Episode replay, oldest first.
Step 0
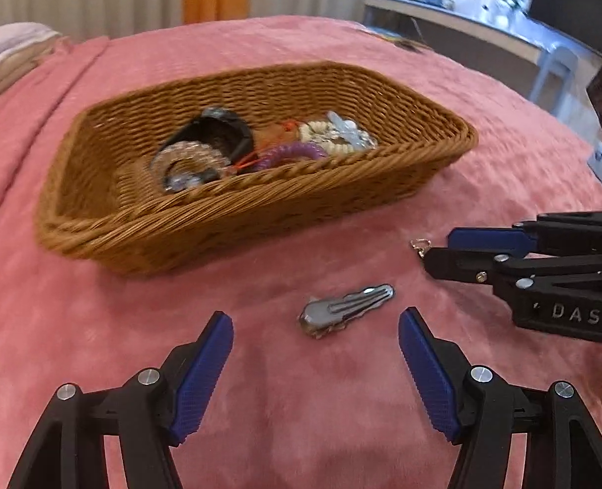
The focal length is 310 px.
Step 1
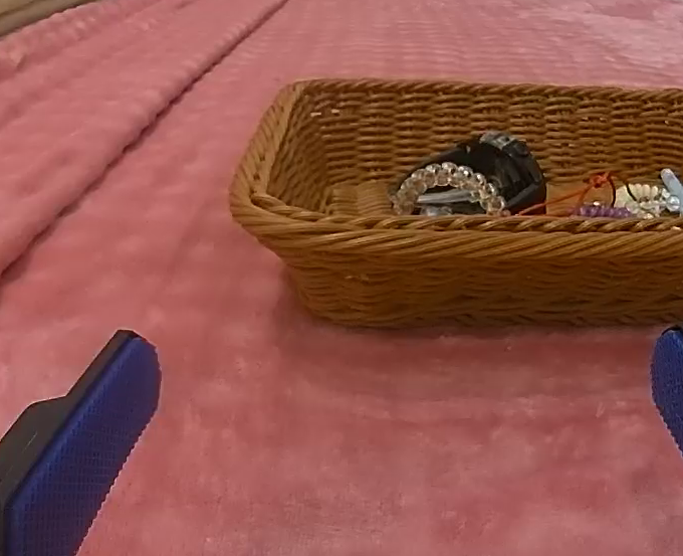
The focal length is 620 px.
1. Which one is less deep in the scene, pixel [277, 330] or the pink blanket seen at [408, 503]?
the pink blanket seen at [408, 503]
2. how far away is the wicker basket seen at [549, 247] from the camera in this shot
0.199 meters
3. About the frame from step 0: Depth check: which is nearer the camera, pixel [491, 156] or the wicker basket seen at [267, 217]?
the wicker basket seen at [267, 217]
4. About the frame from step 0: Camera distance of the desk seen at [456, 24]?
1.137 meters
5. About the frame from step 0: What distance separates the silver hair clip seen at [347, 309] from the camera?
0.148 meters
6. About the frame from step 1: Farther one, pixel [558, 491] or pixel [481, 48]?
pixel [481, 48]
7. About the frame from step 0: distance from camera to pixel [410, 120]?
0.240 meters
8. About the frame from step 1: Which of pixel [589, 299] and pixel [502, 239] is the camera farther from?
pixel [589, 299]
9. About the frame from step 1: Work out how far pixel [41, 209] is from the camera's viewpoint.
0.308 meters
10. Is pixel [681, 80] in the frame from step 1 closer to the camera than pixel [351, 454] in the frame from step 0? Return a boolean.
false
